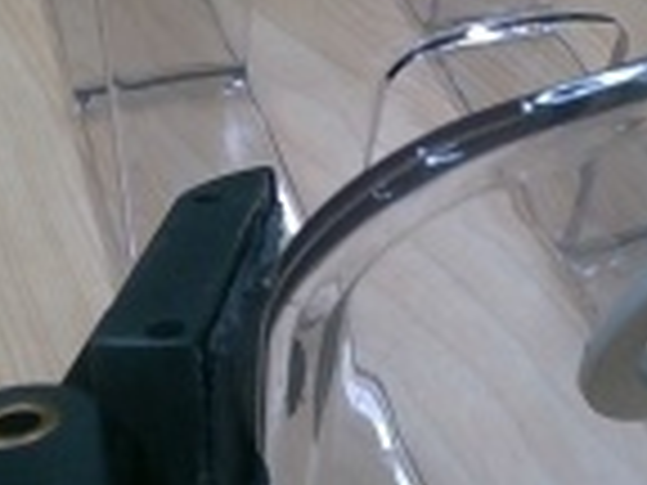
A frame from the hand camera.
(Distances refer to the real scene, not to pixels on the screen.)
### Measure how far the spot at pixel (163, 460) and the spot at pixel (267, 141) are from each other.
I get 193 mm.

### Work out how far the spot at pixel (163, 460) is from the camera's viewpoint.
Looks like 74 mm.

### Can you tell how much farther the camera is from the spot at pixel (244, 2) than from the spot at pixel (559, 478)?
92 mm more distance.

### Does the spot at pixel (267, 141) appear deeper in the image than the spot at pixel (438, 168)? Yes or no?
yes

### Estimate the distance that separates the spot at pixel (438, 168) and the spot at pixel (559, 478).
That's roughly 150 mm.

### I want to know how far the spot at pixel (105, 56) is from the camera.
I'd estimate 273 mm.

